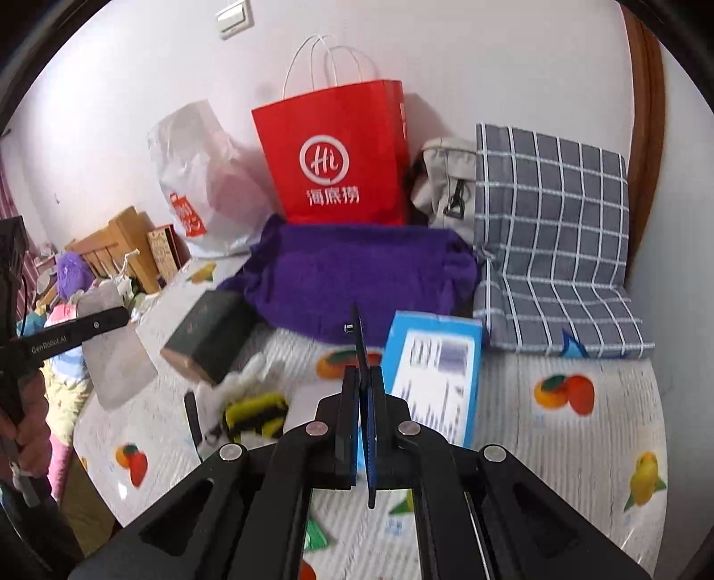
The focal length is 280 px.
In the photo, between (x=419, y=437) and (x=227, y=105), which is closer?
(x=419, y=437)

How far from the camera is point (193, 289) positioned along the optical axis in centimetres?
47.1

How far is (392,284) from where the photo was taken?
0.387 meters

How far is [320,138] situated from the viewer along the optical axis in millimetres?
367

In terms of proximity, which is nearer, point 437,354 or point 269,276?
point 437,354

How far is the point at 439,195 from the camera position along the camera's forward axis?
1.325 feet

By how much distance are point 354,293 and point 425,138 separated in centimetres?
32.0

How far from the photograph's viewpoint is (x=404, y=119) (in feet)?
1.283

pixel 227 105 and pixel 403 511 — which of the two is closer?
pixel 403 511

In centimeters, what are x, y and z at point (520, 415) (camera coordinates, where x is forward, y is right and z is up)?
(22.7, 15.9, -11.2)

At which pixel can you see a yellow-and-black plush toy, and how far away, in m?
(254, 413), 0.239 m

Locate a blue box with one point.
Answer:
(433, 374)

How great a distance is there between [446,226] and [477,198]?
0.095 m

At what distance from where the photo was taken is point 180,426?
0.873ft

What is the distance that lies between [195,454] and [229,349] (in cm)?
14.4

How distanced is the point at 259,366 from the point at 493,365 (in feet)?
0.863

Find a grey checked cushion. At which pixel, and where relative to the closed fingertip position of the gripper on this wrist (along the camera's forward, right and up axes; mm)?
[554,236], offset (177, 264, 130)

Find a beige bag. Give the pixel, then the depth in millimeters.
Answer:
(446, 182), 386 millimeters

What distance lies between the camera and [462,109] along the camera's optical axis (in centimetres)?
37.4

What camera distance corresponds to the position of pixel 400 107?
360 millimetres

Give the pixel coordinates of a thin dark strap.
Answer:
(359, 343)

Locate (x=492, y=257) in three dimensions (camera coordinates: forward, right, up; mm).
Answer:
(337, 175, 62)
